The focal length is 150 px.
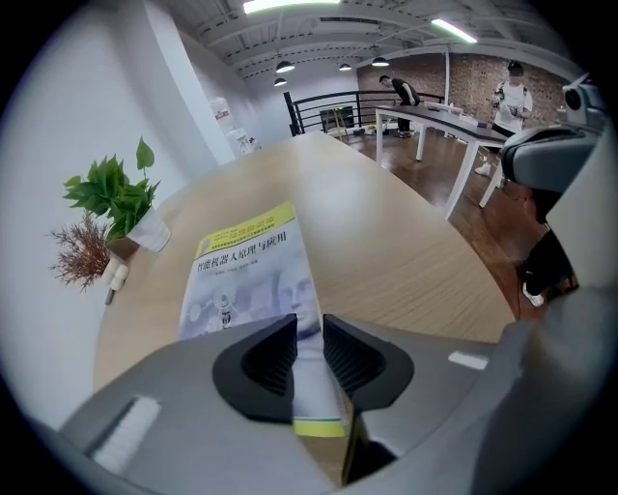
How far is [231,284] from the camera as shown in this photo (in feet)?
0.516

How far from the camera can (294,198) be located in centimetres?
25.4

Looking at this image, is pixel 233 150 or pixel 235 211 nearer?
pixel 235 211

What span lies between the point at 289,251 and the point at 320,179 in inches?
7.25

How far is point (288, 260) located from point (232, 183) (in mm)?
376

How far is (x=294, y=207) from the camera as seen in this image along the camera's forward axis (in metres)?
0.237

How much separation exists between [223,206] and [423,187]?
1.811 meters

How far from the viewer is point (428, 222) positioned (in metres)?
0.162

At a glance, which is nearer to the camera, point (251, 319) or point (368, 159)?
point (251, 319)

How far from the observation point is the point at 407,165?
158.1 centimetres

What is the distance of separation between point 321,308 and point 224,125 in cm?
215.0

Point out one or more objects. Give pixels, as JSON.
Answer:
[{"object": "plant", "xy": [115, 198]}]

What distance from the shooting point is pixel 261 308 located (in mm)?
132

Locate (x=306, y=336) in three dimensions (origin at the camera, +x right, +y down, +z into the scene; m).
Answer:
(-0.001, 0.078, 0.109)

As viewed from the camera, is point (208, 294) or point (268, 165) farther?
point (268, 165)

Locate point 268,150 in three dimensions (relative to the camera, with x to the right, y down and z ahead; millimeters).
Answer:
(-165, -398, 542)

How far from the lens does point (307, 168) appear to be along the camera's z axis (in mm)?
325

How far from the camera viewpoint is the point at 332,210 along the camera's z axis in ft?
0.700
